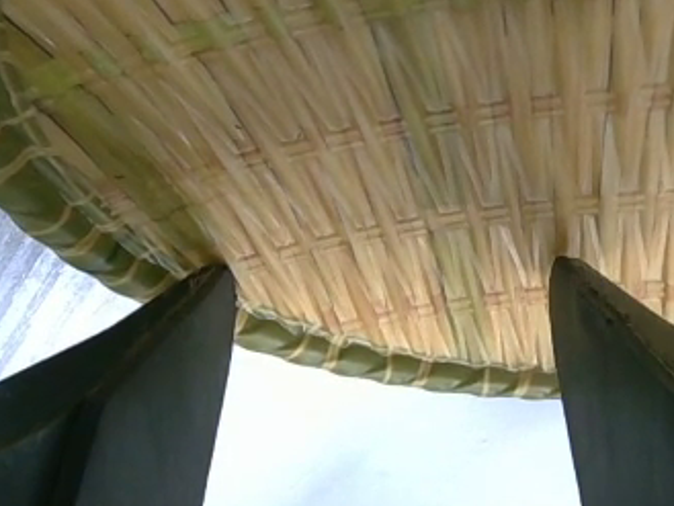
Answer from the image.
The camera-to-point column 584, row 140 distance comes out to 121mm.
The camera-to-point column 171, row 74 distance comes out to 109mm.
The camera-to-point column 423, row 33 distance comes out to 106mm.
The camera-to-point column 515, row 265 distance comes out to 144mm.
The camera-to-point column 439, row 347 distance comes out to 163mm.
